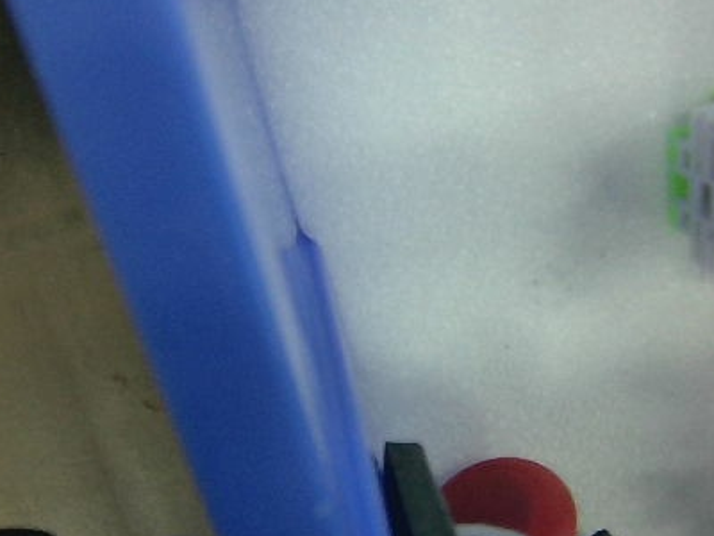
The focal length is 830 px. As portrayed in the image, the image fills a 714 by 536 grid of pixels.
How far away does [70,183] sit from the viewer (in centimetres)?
19.8

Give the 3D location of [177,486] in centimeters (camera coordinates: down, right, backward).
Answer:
(6.2, -5.1, -23.5)

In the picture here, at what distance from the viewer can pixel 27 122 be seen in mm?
190

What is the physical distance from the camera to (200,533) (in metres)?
0.243

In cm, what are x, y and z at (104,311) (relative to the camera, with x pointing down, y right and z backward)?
(1.1, -6.6, -21.2)

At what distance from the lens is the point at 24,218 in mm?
199

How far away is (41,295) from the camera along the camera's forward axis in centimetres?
20.7

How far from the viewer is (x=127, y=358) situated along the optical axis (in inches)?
8.58

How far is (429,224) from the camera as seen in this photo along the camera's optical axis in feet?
0.634

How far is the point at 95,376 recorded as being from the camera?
0.218m

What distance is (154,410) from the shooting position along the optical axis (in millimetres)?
225
